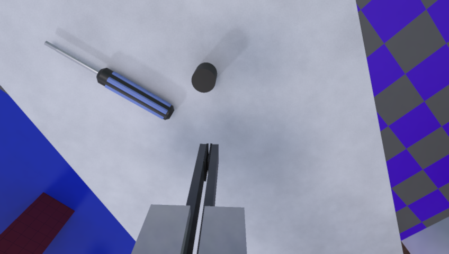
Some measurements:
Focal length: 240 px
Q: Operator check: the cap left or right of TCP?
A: left
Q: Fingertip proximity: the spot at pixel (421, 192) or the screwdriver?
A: screwdriver
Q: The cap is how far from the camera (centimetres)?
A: 19.3
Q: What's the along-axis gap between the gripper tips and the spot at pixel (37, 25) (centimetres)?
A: 10.7
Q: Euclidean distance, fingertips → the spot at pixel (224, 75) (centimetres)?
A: 10.8
